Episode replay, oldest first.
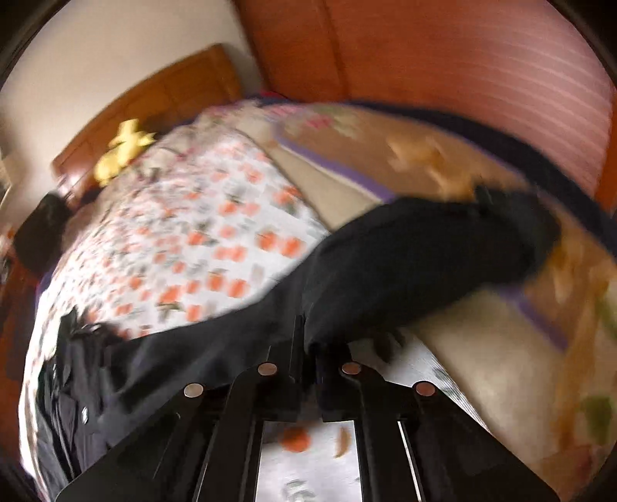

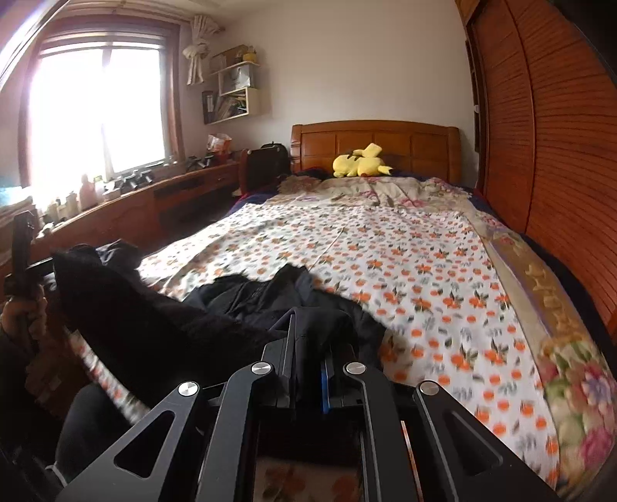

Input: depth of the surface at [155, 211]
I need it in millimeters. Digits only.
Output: 1304
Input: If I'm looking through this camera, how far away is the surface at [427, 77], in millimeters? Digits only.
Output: 1376
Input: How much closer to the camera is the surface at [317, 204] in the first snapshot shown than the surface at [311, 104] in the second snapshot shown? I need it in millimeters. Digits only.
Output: 1613
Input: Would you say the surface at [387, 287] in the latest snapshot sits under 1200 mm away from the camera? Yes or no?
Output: yes
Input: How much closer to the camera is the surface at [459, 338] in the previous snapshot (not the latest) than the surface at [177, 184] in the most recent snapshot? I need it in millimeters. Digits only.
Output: 1346
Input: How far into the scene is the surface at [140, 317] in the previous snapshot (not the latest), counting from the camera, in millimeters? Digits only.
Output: 267
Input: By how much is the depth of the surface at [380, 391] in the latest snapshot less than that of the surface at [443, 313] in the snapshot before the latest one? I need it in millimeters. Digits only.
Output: 70
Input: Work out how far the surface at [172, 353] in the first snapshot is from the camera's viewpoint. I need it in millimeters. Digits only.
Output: 166
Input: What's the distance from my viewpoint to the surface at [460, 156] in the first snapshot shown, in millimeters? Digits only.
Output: 209
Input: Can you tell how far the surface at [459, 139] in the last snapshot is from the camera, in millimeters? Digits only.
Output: 1493
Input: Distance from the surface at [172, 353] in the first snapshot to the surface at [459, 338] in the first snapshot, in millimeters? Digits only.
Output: 217
